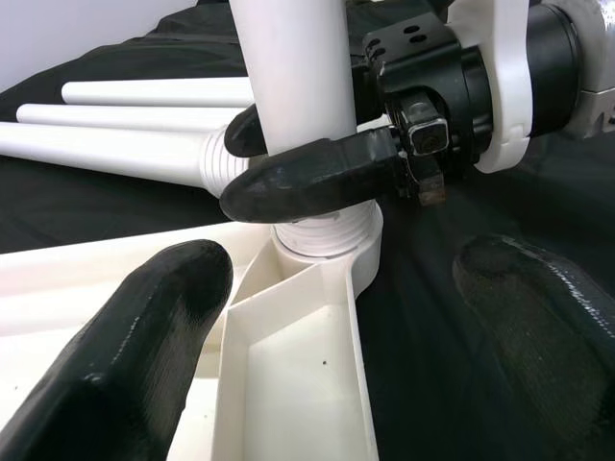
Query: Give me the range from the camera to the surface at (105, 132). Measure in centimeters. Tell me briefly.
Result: Close to 30.5 cm.
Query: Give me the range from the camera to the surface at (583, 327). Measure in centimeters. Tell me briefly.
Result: Close to 6.1 cm.
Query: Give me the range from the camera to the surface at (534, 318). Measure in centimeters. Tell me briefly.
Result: Close to 7.1 cm.
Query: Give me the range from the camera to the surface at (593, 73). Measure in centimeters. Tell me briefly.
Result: Close to 13.3 cm.
